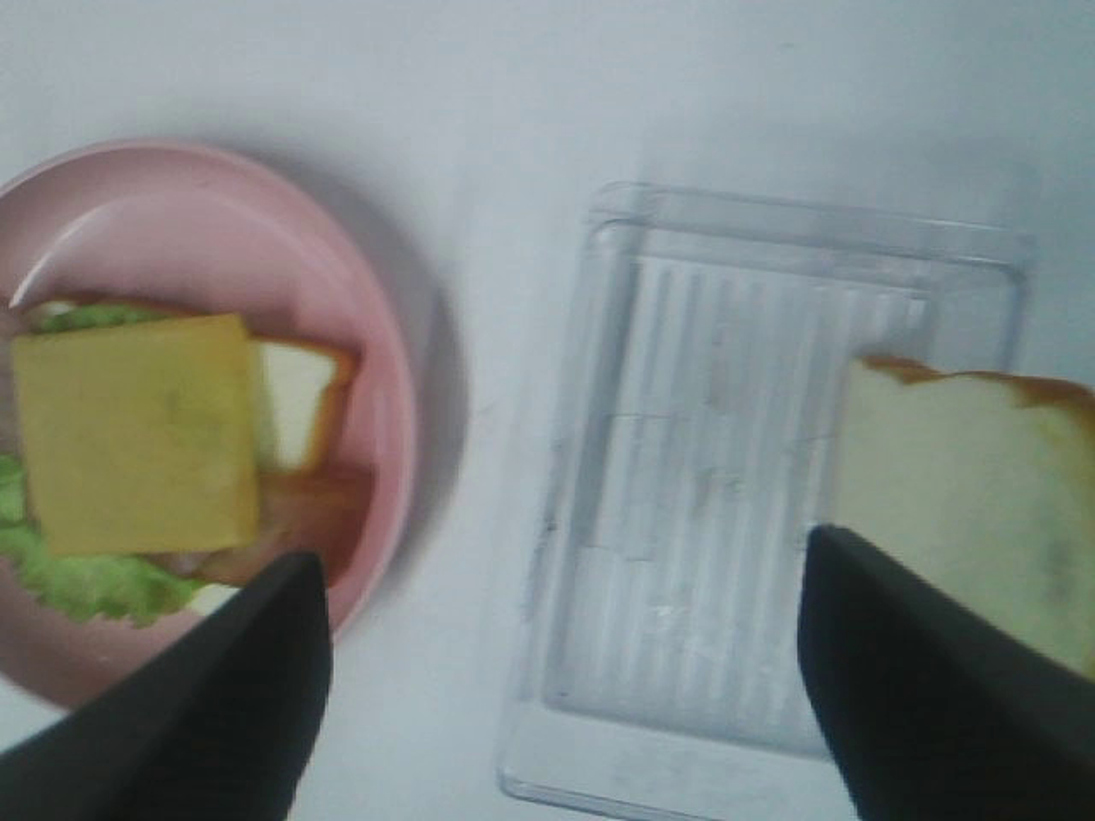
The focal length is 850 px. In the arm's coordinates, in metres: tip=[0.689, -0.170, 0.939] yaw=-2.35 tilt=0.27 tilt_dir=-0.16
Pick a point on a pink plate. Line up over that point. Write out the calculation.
Pink plate: pixel (180, 223)
Going straight down, the gripper lands at: (622, 388)
Gap right in the picture ≈ -0.167 m
Gap up in the picture ≈ 0.060 m
Picture right, in the arm's axes = (cos(yaw), sin(yaw)) = (cos(-2.35), sin(-2.35)) = (-0.703, -0.711)
Picture up, in the arm's axes = (-sin(yaw), cos(yaw)) = (0.711, -0.703)
Move = gap right × picture right + gap up × picture up = -0.167 × (-0.703, -0.711) + 0.060 × (0.711, -0.703) = (0.160, 0.077) m
Target = tip + move = (0.689, -0.170) + (0.160, 0.077) = (0.849, -0.093) m
Distance to move = √(0.160² + 0.077²) = 0.178 m
Lined up before the move (within 0.02 m)? 0.178 ≥ 0.02, so no
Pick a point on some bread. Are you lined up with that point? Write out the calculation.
Bread: pixel (964, 469)
Going straight down, the gripper lands at: (622, 388)
Gap right in the picture ≈ 0.093 m
Gap up in the picture ≈ -0.006 m
Picture right, in the arm's axes = (cos(yaw), sin(yaw)) = (cos(-2.35), sin(-2.35)) = (-0.703, -0.711)
Picture up, in the arm's axes = (-sin(yaw), cos(yaw)) = (0.711, -0.703)
Move = gap right × picture right + gap up × picture up = 0.093 × (-0.703, -0.711) + (-0.006) × (0.711, -0.703) = (-0.070, -0.062) m
Target = tip + move = (0.689, -0.170) + (-0.070, -0.062) = (0.619, -0.232) m
Distance to move = √((-0.070)² + (-0.062)²) = 0.094 m
Lined up (within 0.02 m)? 0.094 ≥ 0.02, so no
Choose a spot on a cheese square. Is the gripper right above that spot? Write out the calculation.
Cheese square: pixel (134, 411)
Going straight down, the gripper lands at: (622, 388)
Gap right in the picture ≈ -0.171 m
Gap up in the picture ≈ -0.007 m
Picture right, in the arm's axes = (cos(yaw), sin(yaw)) = (cos(-2.35), sin(-2.35)) = (-0.703, -0.711)
Picture up, in the arm's axes = (-sin(yaw), cos(yaw)) = (0.711, -0.703)
Move = gap right × picture right + gap up × picture up = -0.171 × (-0.703, -0.711) + (-0.007) × (0.711, -0.703) = (0.115, 0.127) m
Target = tip + move = (0.689, -0.170) + (0.115, 0.127) = (0.804, -0.043) m
Distance to move = √(0.115² + 0.127²) = 0.171 m
Lined up (within 0.02 m)? 0.171 ≥ 0.02, so no
